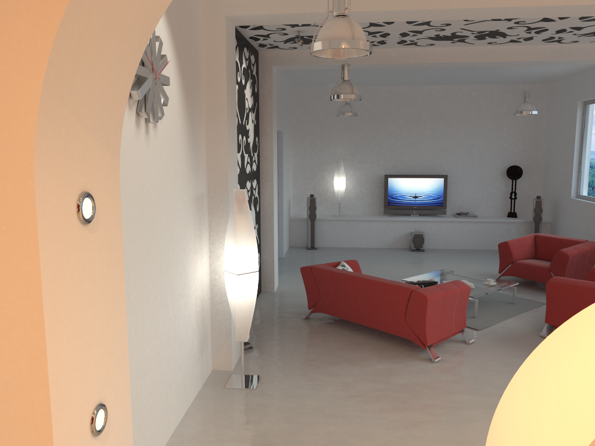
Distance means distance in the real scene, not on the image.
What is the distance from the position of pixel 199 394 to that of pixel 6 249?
136 inches

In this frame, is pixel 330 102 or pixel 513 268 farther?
pixel 330 102

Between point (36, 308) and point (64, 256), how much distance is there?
0.17 metres

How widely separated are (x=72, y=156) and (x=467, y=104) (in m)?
10.9

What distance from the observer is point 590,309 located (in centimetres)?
171

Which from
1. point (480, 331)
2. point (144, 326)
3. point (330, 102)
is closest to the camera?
point (144, 326)

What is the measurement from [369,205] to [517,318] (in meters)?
5.55

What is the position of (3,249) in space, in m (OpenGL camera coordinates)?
(-0.78, -0.07, -1.37)

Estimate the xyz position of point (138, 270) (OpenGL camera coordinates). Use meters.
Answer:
(-1.00, -0.30, -3.22)

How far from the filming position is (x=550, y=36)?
634 centimetres

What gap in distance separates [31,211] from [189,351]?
316 cm

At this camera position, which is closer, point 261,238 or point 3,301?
point 3,301

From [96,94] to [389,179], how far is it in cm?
1015

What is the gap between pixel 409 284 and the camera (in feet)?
17.6

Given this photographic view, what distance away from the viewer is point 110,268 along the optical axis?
1.77 m

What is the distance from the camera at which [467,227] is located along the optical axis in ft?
36.0

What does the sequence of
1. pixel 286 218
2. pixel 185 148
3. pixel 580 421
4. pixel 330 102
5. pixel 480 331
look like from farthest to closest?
1. pixel 330 102
2. pixel 286 218
3. pixel 480 331
4. pixel 185 148
5. pixel 580 421

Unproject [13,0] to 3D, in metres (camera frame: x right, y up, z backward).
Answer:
(-0.70, 0.55, -1.27)

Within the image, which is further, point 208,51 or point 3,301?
point 208,51

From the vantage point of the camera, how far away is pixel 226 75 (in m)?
4.63

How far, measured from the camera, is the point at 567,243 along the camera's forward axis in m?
8.00

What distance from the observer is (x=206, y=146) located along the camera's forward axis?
4.72m

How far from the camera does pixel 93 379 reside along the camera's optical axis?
65.4 inches
